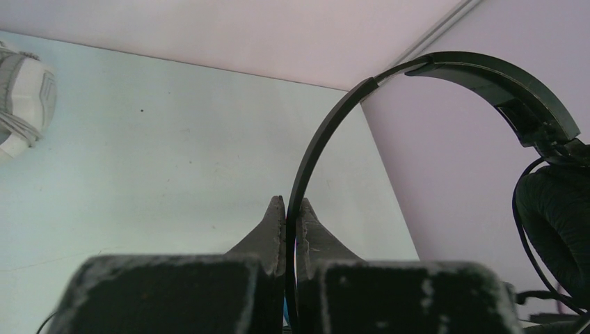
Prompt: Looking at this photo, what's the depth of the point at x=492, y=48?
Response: Roughly 28.0 in.

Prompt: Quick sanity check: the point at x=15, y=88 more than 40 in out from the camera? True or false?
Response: False.

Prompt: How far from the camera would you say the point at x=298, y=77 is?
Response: Roughly 33.2 in from the viewpoint.

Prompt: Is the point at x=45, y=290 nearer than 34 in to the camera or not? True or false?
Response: True.

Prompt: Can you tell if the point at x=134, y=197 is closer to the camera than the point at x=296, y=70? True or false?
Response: True.

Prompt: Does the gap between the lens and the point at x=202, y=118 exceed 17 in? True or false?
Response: True.

